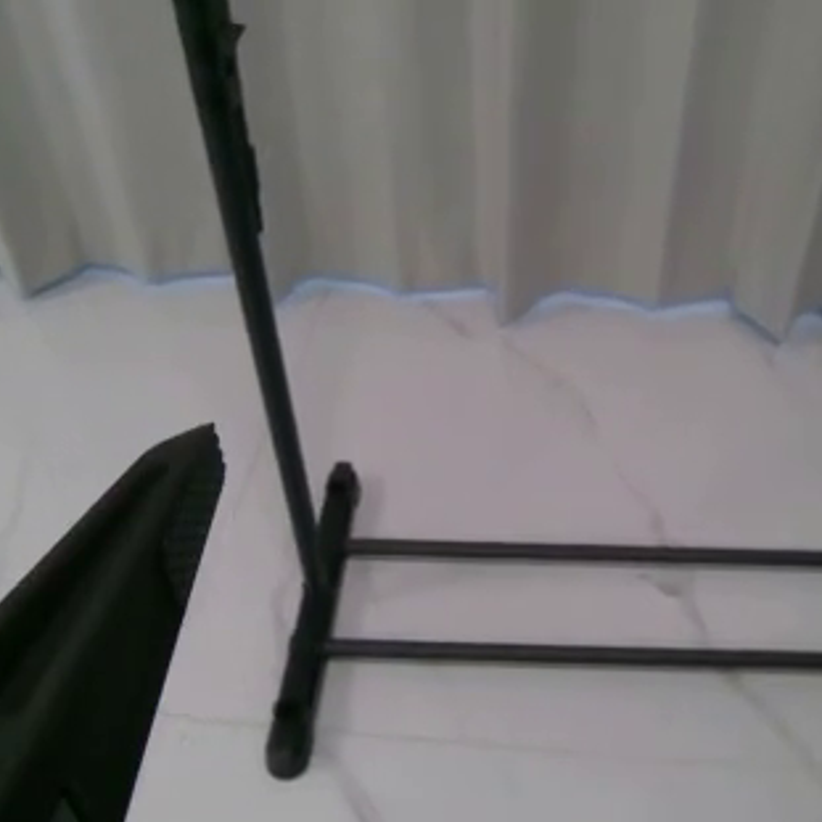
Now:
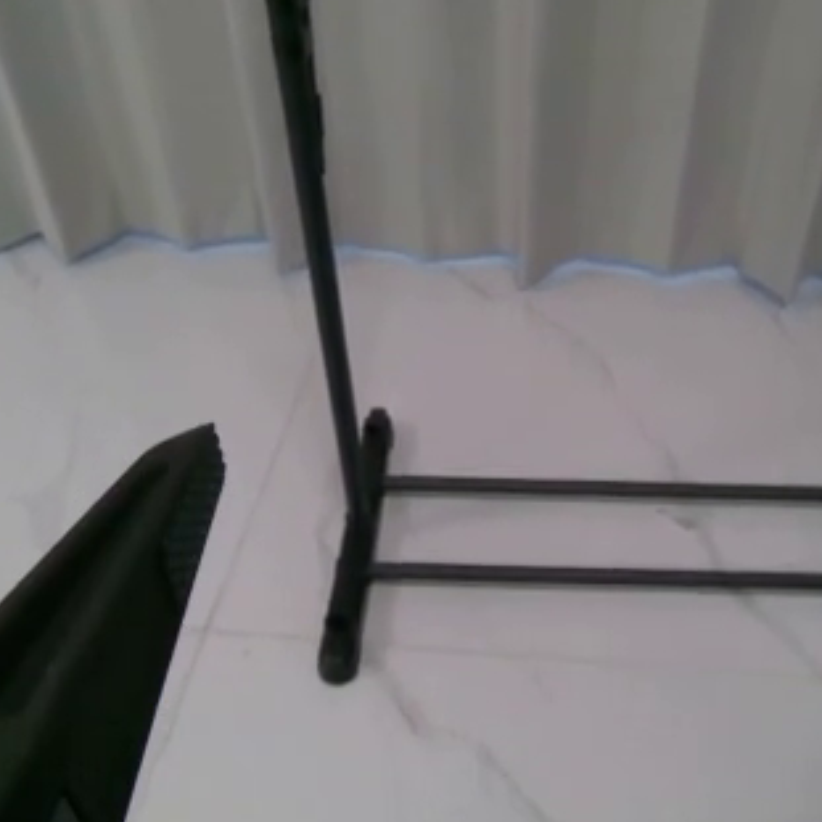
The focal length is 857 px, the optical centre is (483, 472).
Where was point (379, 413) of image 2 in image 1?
[344, 467]
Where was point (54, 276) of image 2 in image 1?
[10, 312]
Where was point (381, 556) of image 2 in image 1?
[340, 630]
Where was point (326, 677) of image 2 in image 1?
[273, 770]
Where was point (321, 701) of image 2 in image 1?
[267, 798]
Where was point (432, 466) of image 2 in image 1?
[399, 528]
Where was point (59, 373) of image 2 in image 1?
[8, 420]
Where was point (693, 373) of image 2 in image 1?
[681, 419]
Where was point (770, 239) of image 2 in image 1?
[764, 273]
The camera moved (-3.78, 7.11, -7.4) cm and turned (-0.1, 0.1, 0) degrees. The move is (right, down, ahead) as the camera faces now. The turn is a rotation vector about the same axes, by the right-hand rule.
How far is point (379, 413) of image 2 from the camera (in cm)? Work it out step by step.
Match in image 1: (344, 467)
Lens distortion: small
With the camera's turn undone = (344, 467) rotated by (0.1, -0.1, 0) degrees = (342, 466)
Shift in y = 466 - 413 = 53 px
Pixels from centre = 466 - 472 = -6 px
Depth = (focal length × move down - pixels from centre × move ahead) / shift = (857 × 7.11 - (-6) × (-7.4)) / 53 = (6093.27 - 44.4) / 53 = 6048.87 / 53 = 114.1 cm
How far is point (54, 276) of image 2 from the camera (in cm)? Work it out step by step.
Match in image 1: (10, 312)
Lens distortion: small
With the camera's turn undone = (10, 312) rotated by (0.1, -0.1, 0) degrees = (8, 310)
Shift in x = 8 - 54 = -46 px
Pixels from centre = 8 - 483 = -475 px
Depth = (focal length × move right - pixels from centre × move ahead) / shift = (857 × (-3.78) - (-475) × (-7.4)) / (-46) = (-3239.46 - 3515) / (-46) = -6754.46 / (-46) = 146.8 cm
